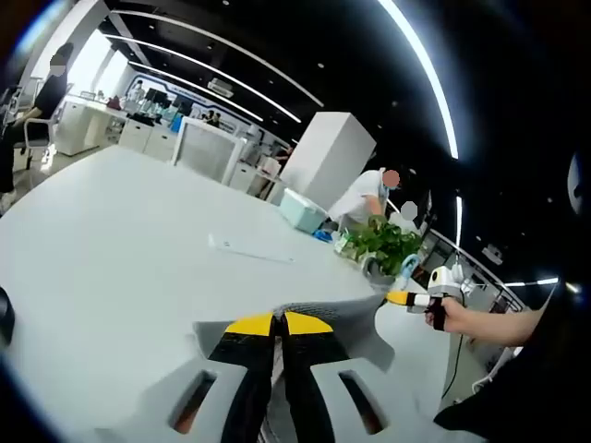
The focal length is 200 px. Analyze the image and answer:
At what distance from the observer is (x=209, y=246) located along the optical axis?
0.386 metres

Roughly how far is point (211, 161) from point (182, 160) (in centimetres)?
23.3

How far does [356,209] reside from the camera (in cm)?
159.3

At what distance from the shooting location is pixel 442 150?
89.36 inches

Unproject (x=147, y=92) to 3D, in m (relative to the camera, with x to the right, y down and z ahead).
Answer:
(-3.659, -3.468, 3.287)

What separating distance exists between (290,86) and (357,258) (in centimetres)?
401.3

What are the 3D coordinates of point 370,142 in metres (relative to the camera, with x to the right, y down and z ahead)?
(1.721, -1.646, 3.449)

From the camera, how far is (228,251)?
1.356ft

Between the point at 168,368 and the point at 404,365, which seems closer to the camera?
the point at 168,368

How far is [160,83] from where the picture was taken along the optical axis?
397.6 cm

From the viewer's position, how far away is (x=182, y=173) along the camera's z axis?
753 mm

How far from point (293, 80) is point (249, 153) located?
1750 mm

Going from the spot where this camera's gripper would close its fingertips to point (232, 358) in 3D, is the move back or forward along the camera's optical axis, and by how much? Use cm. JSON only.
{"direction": "back", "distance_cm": 6.3}

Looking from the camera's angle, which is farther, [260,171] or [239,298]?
[260,171]

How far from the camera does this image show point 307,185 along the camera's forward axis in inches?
132.26

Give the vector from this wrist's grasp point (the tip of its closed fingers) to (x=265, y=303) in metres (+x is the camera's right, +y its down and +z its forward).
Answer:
(-0.033, 0.087, 0.196)

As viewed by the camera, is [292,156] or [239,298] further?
[292,156]

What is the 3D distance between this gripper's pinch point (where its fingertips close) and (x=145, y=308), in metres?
0.180

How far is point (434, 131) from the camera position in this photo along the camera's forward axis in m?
2.058

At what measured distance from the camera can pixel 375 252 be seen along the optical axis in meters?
0.796

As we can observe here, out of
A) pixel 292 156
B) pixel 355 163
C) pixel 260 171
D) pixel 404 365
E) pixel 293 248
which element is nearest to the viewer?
pixel 404 365

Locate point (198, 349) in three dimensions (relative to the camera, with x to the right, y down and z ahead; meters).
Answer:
(-0.099, 0.141, 0.171)

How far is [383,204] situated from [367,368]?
5.813 feet

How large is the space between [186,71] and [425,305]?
701.4cm

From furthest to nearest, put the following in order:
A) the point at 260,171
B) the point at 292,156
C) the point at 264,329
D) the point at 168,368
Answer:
the point at 292,156
the point at 260,171
the point at 168,368
the point at 264,329

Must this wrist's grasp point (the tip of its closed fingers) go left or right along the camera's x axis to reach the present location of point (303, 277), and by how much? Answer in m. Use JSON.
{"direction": "right", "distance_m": 0.048}

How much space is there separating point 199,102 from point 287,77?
3556mm
